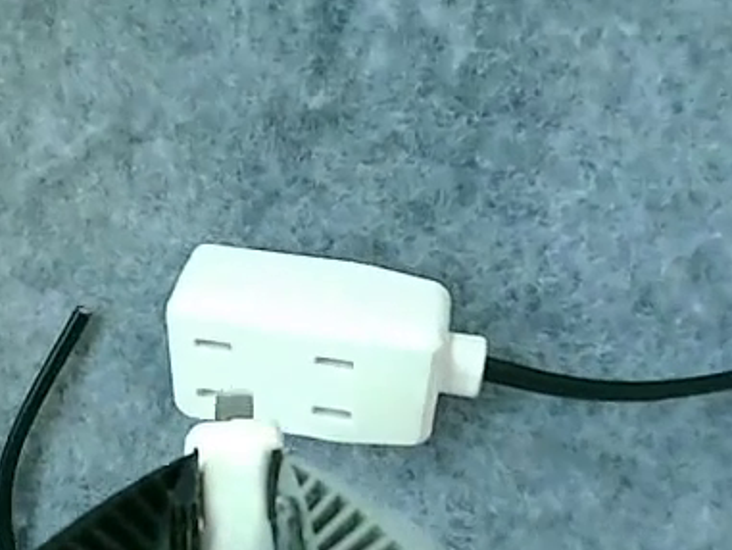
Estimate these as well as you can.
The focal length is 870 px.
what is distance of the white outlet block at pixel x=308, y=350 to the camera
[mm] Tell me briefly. Somewhere near 142 mm.
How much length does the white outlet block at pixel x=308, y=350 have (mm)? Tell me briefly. Looks like 54 mm.
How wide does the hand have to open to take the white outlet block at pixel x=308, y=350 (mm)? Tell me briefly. 31 mm or so.
